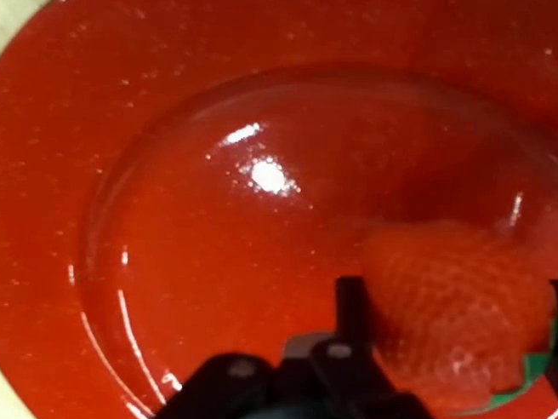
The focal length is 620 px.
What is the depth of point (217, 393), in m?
0.108
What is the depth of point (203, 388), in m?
0.110
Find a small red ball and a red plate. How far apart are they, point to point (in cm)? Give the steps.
Small red ball: pixel (456, 324), depth ~ 14.2 cm
Red plate: pixel (36, 200), depth ~ 19.4 cm
Gap across the image ~ 12.5 cm
Depth gap = 19.4 - 14.2 = 5.2 cm
Straight-line distance = sqrt(gap across the image**2 + depth gap**2) = sqrt(12.5**2 + 5.2**2) = 13.5 cm
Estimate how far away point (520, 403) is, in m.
0.221
